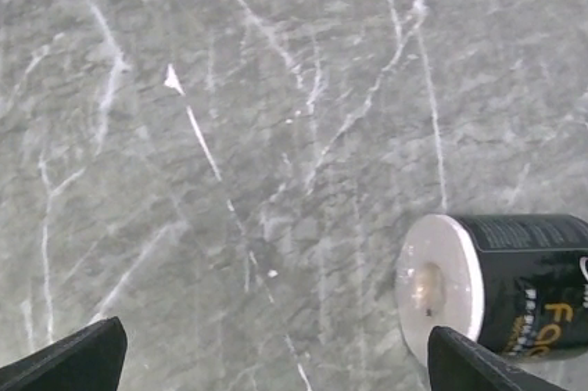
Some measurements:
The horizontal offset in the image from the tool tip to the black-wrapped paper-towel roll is 136mm to the right.
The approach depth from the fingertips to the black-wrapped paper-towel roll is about 113mm.
